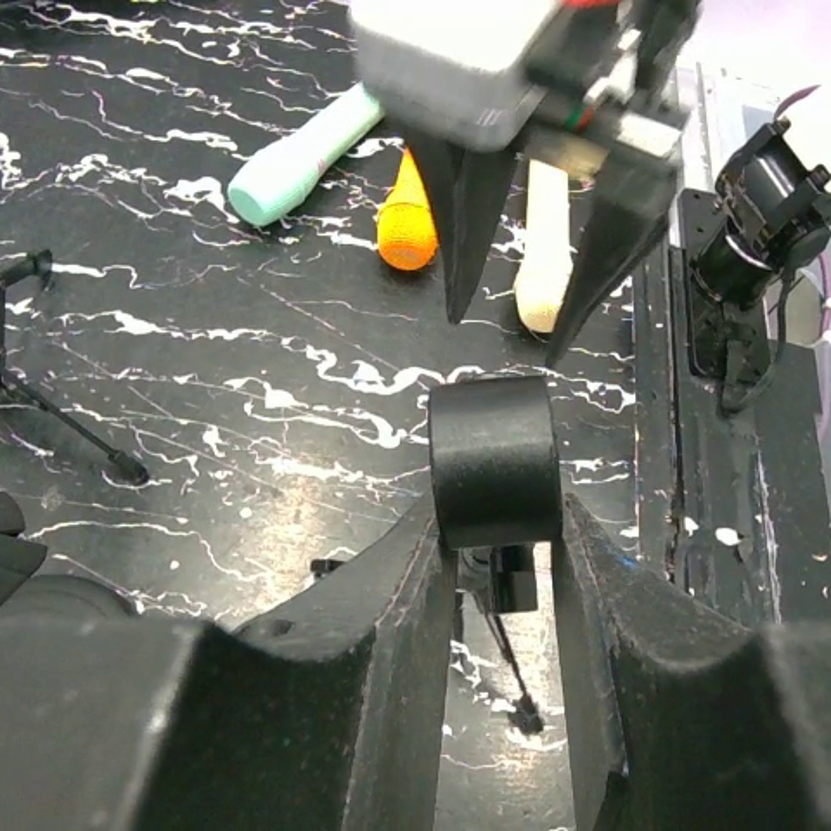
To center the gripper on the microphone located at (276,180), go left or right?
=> left
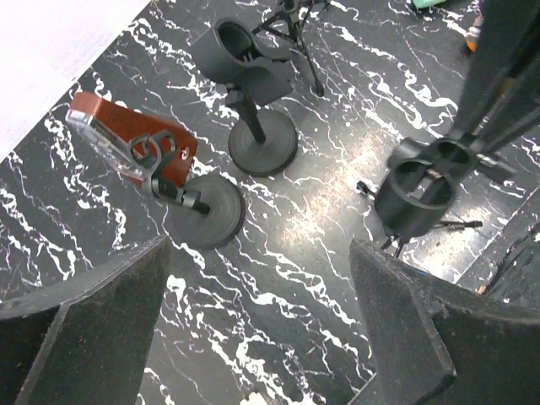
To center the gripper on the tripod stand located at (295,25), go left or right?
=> right
